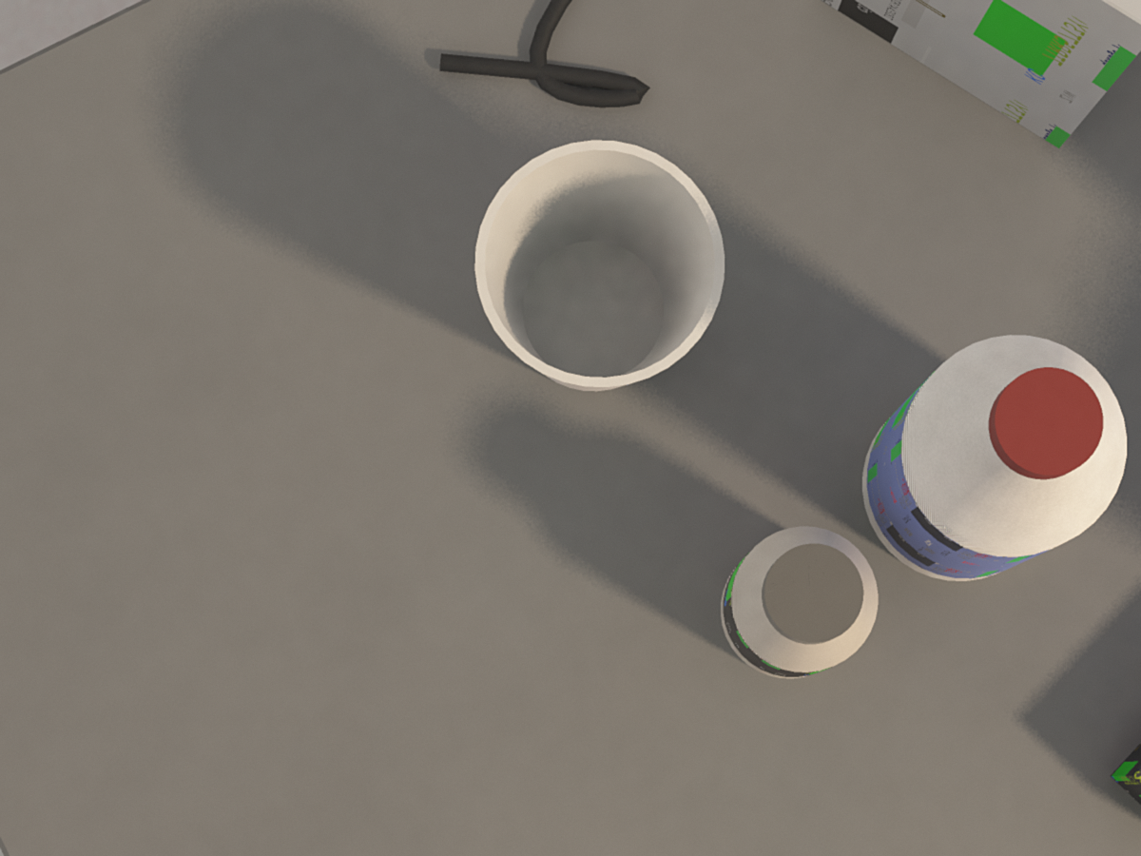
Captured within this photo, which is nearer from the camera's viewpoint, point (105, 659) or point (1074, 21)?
point (1074, 21)

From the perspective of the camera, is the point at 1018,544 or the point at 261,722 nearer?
the point at 1018,544

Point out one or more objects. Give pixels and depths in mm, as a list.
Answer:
- bottle [799, 603]: 990 mm

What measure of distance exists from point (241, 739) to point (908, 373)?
0.828 ft

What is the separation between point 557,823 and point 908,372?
190 millimetres

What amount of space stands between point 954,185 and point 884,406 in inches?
3.09

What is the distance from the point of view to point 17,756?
3.538 ft

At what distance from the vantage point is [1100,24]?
0.958 meters

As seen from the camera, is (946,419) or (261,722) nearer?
(946,419)

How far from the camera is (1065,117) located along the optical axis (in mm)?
1067

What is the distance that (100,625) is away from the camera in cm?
108.4

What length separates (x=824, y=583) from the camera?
0.991 m

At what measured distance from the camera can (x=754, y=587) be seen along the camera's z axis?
100.9cm

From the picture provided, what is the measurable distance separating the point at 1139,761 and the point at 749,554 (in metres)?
0.147

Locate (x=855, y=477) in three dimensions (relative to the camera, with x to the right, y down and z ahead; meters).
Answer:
(0.095, 0.017, 1.092)

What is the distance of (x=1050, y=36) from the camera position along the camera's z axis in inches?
39.25

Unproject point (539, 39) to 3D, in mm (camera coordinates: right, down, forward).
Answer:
(-10, -130, 1101)

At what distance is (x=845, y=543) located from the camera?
3.344ft
